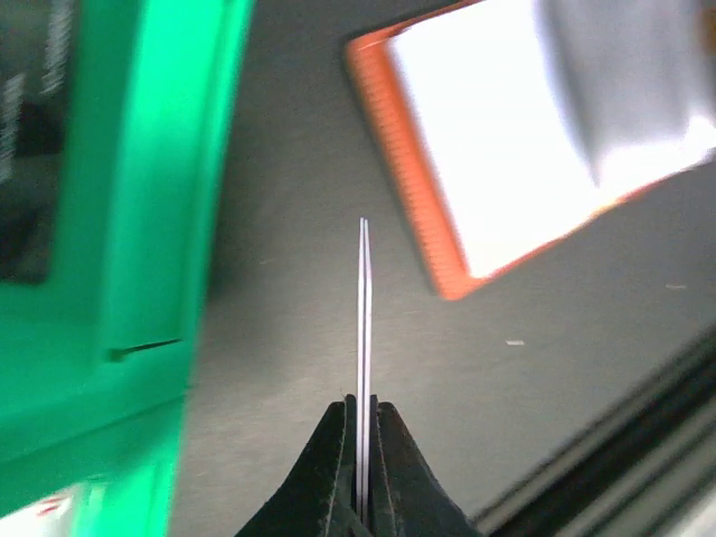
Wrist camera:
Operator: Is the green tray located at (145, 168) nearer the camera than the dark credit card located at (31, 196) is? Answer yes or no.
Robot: Yes.
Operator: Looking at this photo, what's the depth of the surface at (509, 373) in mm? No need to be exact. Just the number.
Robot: 201
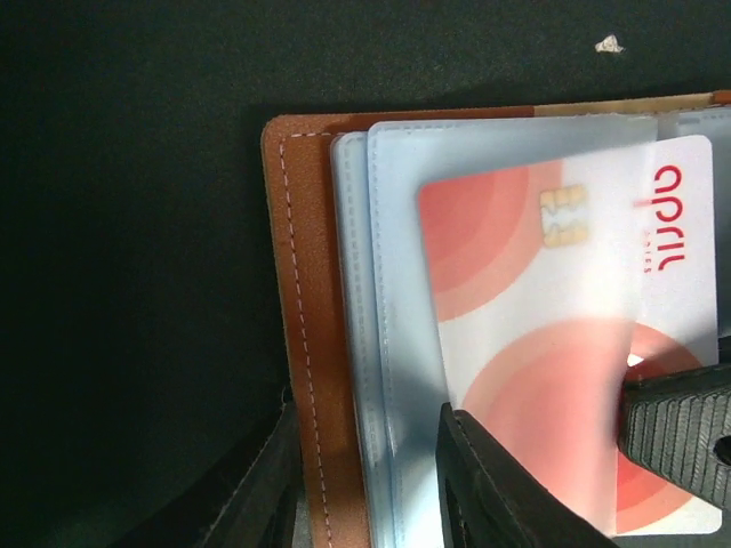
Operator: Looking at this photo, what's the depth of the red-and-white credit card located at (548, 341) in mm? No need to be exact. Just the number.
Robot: 95
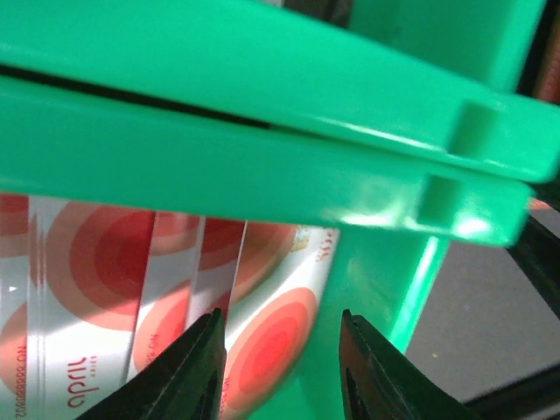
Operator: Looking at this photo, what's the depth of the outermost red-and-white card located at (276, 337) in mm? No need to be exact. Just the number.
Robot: 124
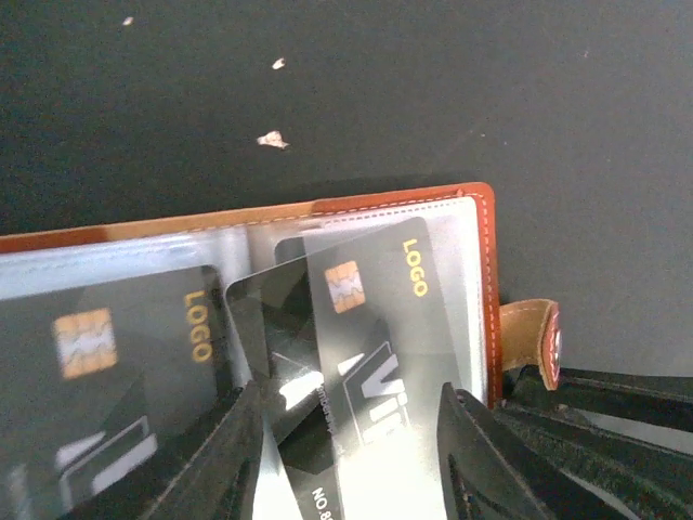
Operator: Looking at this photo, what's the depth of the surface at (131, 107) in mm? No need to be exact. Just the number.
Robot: 87
